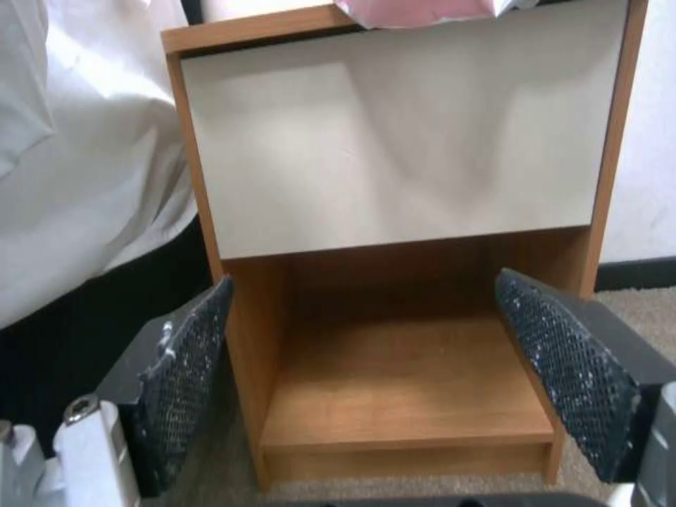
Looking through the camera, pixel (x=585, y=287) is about 36 cm away.
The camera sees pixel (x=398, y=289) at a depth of 69 cm.
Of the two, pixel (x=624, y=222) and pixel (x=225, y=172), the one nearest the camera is pixel (x=225, y=172).
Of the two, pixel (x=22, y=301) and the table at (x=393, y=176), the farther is the table at (x=393, y=176).
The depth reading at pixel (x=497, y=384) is 50 cm.
